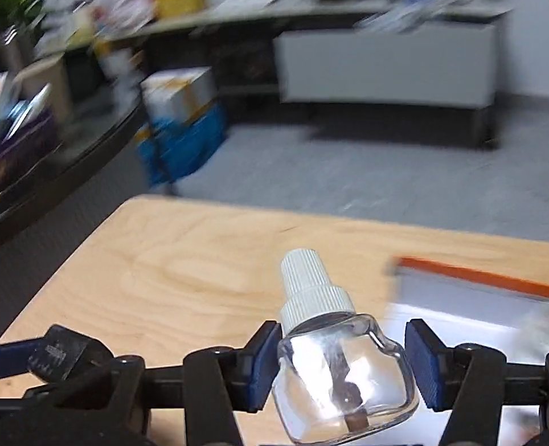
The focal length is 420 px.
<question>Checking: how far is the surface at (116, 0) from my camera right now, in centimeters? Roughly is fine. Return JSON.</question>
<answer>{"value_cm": 141}</answer>
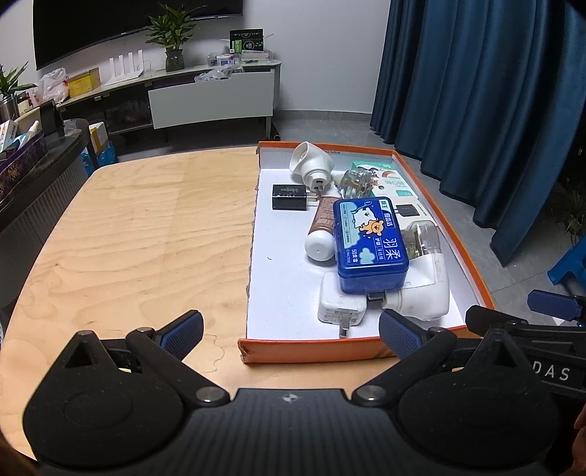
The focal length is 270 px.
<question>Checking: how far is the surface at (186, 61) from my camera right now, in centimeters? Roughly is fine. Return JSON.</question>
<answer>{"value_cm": 129}</answer>
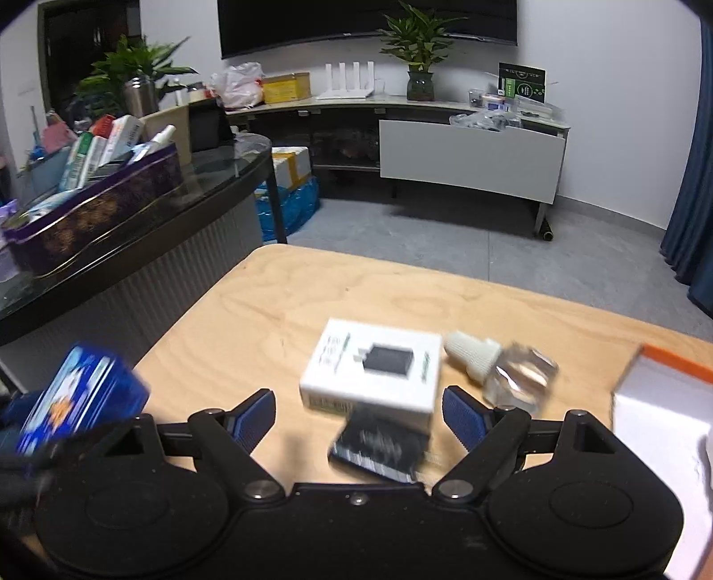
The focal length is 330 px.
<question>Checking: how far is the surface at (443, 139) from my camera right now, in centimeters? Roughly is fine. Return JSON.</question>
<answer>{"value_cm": 93}</answer>
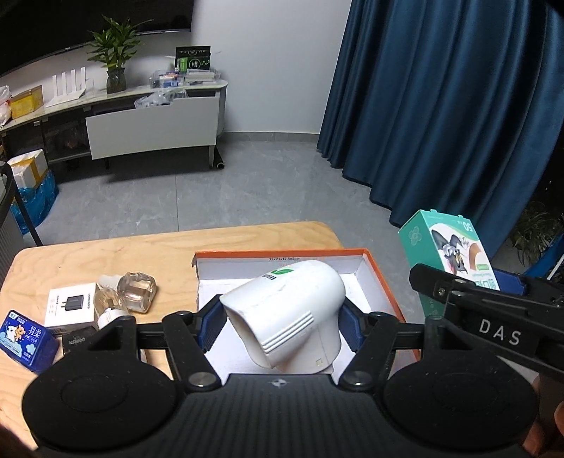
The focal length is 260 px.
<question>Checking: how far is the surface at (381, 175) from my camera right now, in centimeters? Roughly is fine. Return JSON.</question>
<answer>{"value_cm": 125}</answer>
